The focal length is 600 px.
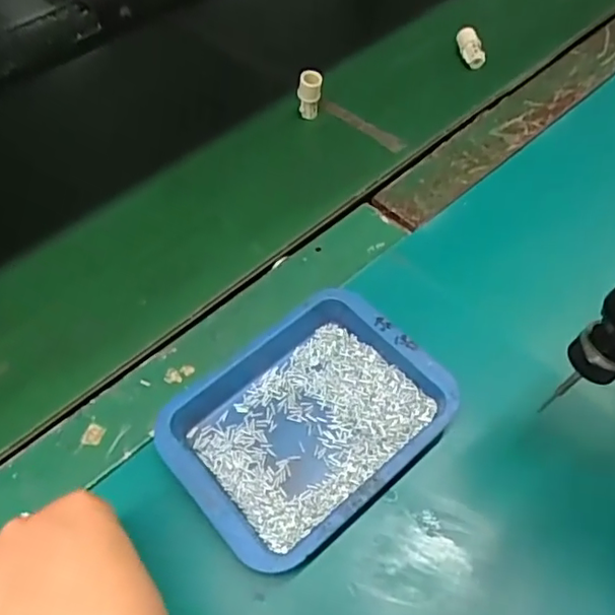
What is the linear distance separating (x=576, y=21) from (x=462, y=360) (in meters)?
0.51

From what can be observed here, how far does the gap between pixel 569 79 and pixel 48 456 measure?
0.53 meters

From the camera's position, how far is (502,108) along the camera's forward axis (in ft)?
1.76

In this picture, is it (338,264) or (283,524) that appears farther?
(338,264)

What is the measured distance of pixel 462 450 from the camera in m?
0.37

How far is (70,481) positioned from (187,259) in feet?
0.60

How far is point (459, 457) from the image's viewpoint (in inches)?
14.56

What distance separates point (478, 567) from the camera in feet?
1.08

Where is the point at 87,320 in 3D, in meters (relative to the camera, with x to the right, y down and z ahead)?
(-0.155, 0.009, 0.423)

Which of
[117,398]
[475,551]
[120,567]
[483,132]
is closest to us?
[120,567]

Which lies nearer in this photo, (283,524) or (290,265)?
(283,524)

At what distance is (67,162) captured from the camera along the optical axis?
0.72 m

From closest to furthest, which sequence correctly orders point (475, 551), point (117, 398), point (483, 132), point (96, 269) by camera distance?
point (475, 551), point (117, 398), point (96, 269), point (483, 132)

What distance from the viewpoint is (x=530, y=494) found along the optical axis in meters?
0.36

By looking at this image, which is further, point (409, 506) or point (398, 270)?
point (398, 270)

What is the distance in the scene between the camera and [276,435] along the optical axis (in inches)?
14.49

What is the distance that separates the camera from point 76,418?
1.259 feet

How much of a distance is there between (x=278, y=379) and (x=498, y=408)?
0.14 meters

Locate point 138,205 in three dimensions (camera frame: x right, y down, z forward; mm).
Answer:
(-130, -79, 463)

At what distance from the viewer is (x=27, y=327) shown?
16.49 inches

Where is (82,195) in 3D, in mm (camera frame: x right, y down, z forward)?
(-279, -139, 747)

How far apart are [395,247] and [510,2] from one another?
0.40 m

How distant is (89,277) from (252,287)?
0.12 meters
